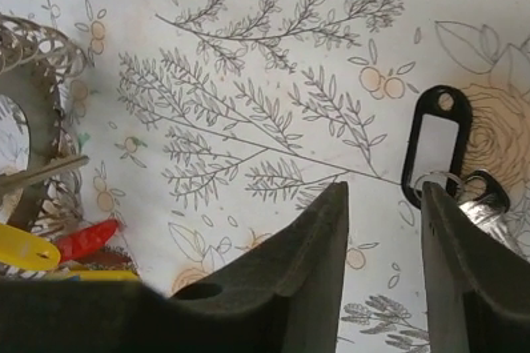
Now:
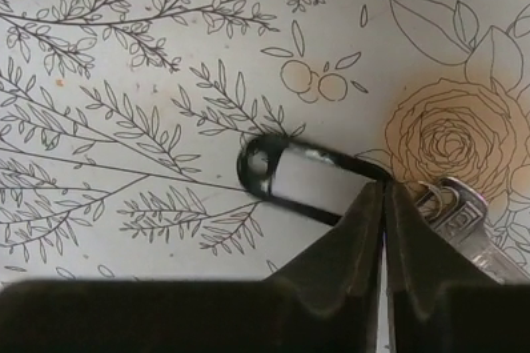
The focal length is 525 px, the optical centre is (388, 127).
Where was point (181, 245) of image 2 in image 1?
[283, 205]
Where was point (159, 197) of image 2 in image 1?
[272, 166]
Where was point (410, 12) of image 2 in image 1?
[450, 33]
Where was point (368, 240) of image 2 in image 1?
on the gripper
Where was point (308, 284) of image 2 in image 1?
on the gripper
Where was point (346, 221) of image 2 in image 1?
on the gripper
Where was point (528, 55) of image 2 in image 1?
out of view
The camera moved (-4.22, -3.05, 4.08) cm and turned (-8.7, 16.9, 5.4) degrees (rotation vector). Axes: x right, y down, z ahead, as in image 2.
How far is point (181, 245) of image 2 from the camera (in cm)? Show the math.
In image 1: (283, 205)
Lens distortion: small
Without the rotation = (283, 205) rotated by (8.7, -16.9, -5.4) degrees = (114, 147)
Shift in y = 147 − 245 = -98 px
Pixels from centre = 147 − 127 = 20 px
Depth = (focal length × move down − pixels from centre × move ahead) ÷ shift = (525 × (-3.05) − 20 × 4.08) ÷ (-98) = (-1601.25 − 81.6) ÷ (-98) = -1682.85 ÷ (-98) = 17.2 cm
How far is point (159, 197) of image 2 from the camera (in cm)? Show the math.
In image 1: (272, 166)
Lens distortion: small
Without the rotation = (272, 166) rotated by (8.7, -16.9, -5.4) degrees = (94, 105)
Shift in y = 105 − 197 = -92 px
Pixels from centre = 105 − 127 = -22 px
Depth = (focal length × move down − pixels from centre × move ahead) ÷ shift = (525 × (-3.05) − (-22) × 4.08) ÷ (-92) = (-1601.25 − (-89.76)) ÷ (-92) = -1511.49 ÷ (-92) = 16.4 cm
